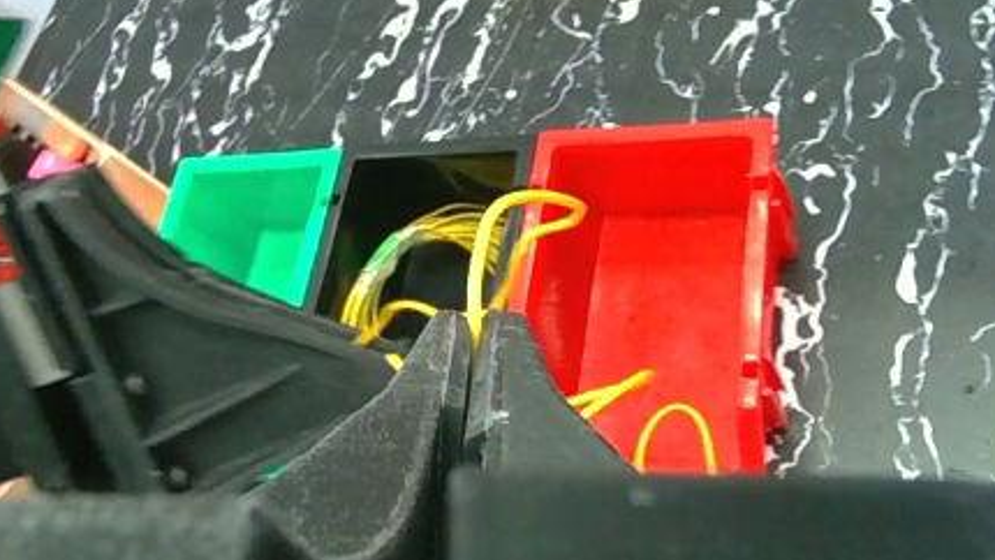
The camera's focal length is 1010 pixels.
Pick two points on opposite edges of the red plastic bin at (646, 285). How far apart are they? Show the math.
Actual size ≈ 12.1 cm
Opposite edges: (512, 296), (771, 296)
Apparent size = 771 − 512 = 259 px
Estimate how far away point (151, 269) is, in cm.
28.0
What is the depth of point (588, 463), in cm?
8.5
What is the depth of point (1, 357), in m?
0.257
